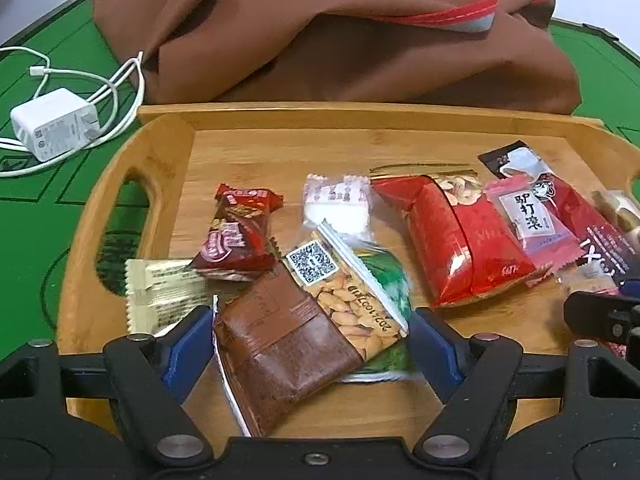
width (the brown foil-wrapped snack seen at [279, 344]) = 0.04m
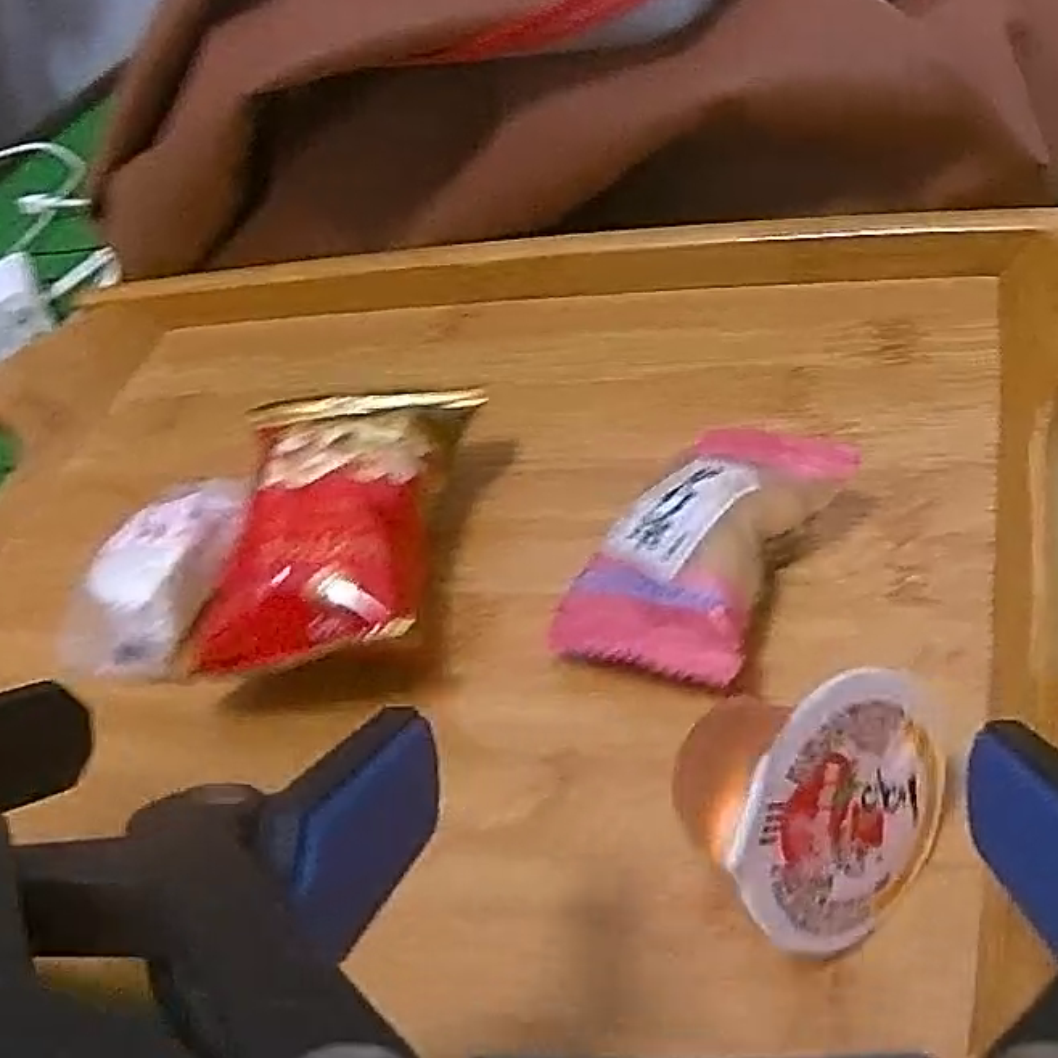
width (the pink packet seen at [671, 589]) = 0.03m
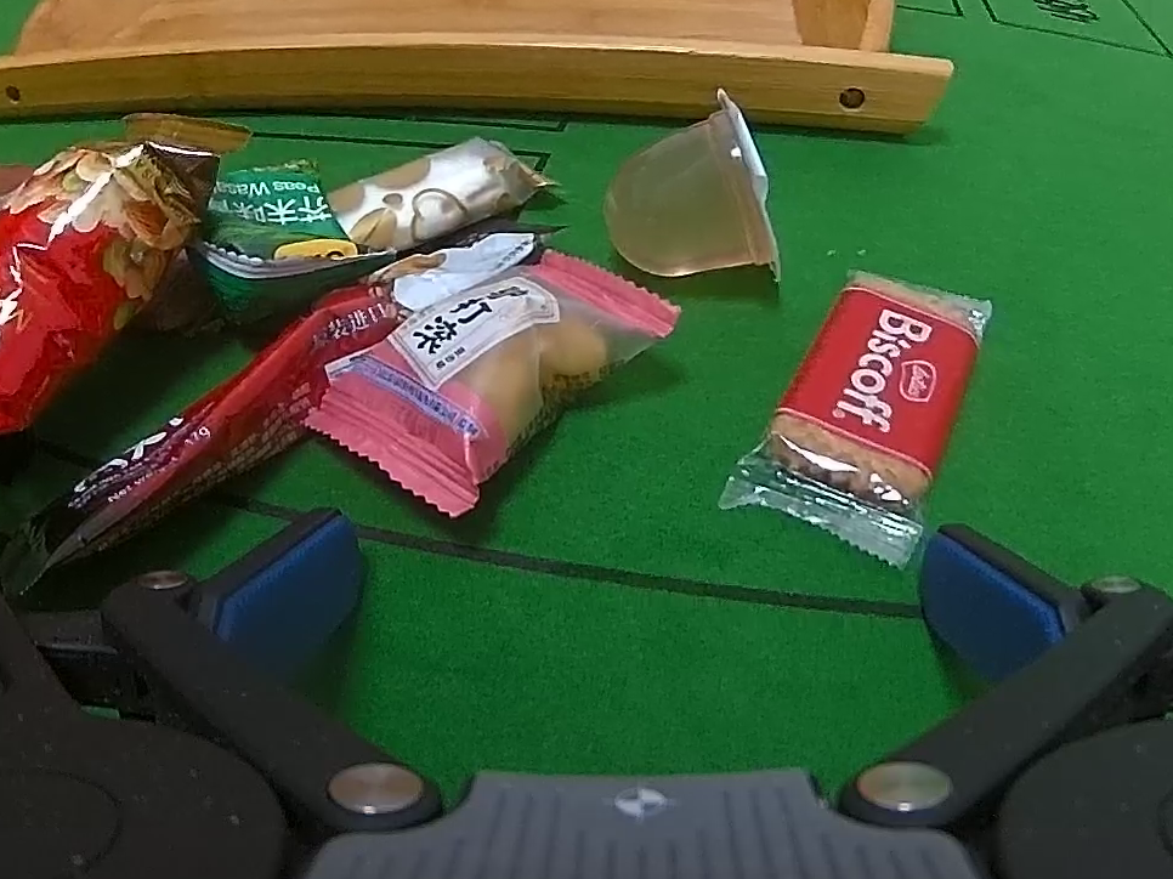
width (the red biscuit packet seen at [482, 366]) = 0.03m
